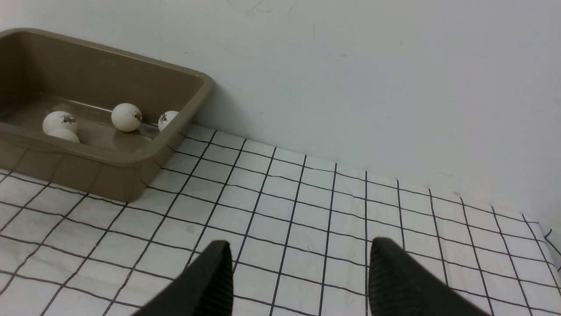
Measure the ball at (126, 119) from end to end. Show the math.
Actual span: about 3.8 cm
Edge pixels: (126, 103), (126, 131)
Span in pixels = 131 - 103 = 28 px
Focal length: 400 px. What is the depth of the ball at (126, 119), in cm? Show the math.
Distance = focal length * actual span / span in pixels = 400 * 3.8 / 28 = 54.3 cm
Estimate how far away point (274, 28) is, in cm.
50.6
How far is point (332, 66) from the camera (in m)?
0.521
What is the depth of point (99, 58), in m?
0.552
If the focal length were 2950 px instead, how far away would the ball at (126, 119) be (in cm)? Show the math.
Distance = focal length * actual span / span in pixels = 2950 * 3.8 / 28 = 400.4 cm
